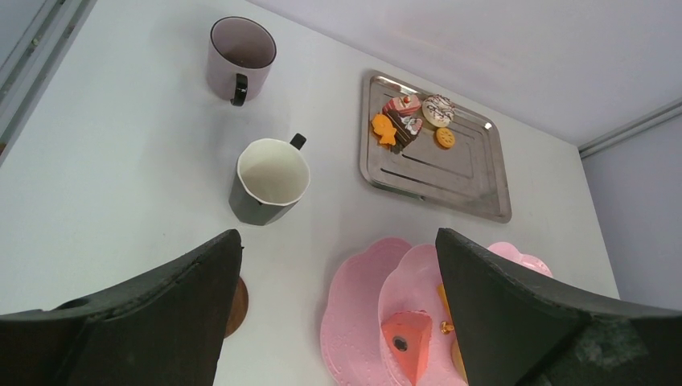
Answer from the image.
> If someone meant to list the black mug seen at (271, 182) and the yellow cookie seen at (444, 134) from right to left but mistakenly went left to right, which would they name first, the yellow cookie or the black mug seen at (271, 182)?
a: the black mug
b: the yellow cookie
a: the black mug
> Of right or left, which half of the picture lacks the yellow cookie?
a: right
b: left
b: left
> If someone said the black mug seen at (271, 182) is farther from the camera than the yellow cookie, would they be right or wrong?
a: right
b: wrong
b: wrong
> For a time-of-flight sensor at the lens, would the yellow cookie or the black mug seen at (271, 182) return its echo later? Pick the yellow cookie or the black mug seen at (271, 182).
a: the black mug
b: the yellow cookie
b: the yellow cookie
